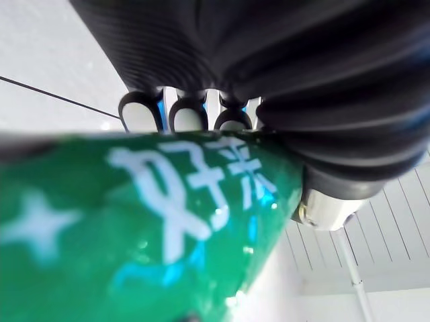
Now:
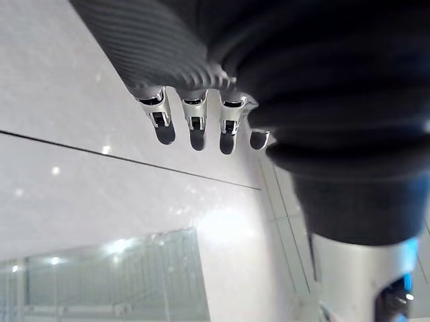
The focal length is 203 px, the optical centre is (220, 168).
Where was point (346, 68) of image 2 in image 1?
on the gripper
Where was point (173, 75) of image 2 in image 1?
on the gripper
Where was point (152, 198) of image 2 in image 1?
hidden
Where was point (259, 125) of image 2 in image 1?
on the gripper
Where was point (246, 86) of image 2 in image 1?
on the gripper
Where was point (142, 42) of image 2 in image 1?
on the gripper
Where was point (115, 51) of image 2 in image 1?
on the gripper
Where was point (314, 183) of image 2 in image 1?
on the gripper
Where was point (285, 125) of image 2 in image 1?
on the gripper
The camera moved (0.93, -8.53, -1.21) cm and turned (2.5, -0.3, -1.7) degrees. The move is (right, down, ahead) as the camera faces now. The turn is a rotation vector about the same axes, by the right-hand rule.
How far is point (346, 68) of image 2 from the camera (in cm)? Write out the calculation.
In image 1: it moves with the camera, so can't triangulate
Depth ≈ 4.5 cm
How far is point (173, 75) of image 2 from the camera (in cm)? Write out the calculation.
In image 1: it moves with the camera, so can't triangulate
Depth ≈ 8.8 cm
